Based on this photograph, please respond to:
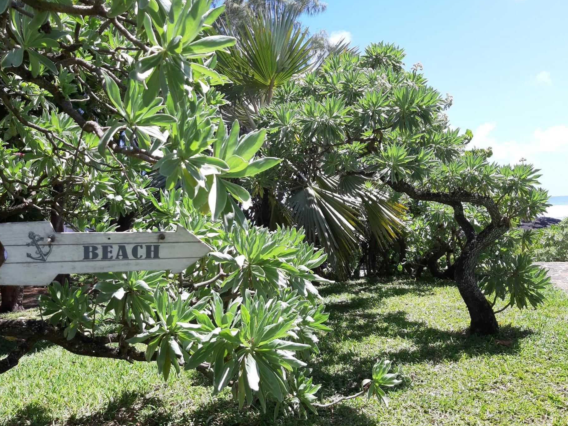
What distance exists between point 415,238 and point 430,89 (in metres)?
5.70

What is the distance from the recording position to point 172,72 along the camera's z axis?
3.19 ft

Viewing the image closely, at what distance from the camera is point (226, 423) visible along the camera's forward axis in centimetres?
302

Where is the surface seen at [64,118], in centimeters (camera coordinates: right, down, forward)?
(-109, -47, 214)

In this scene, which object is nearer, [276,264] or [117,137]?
[276,264]

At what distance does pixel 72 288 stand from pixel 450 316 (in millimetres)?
5365

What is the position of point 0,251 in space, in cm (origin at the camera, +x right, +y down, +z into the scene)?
(-468, 64, 709)

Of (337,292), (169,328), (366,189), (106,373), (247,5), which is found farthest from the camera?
(247,5)

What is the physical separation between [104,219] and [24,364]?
10.4 ft

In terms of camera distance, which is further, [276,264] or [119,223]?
[119,223]

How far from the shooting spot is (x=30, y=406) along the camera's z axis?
3279mm

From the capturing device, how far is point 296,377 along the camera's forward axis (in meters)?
2.56

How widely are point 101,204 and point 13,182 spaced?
434 millimetres

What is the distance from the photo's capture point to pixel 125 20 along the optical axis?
1.25 m

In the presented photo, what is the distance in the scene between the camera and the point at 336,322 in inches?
242

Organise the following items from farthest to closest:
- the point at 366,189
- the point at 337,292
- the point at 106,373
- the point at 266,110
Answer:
the point at 337,292 → the point at 366,189 → the point at 266,110 → the point at 106,373

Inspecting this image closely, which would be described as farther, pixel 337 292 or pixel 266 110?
pixel 337 292

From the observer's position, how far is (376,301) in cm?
753

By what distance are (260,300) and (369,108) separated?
9.73 feet

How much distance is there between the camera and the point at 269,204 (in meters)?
6.80

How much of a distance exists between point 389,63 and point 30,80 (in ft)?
16.1

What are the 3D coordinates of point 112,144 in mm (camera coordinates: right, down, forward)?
(-476, -190, 1192)

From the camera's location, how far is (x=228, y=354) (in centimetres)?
132
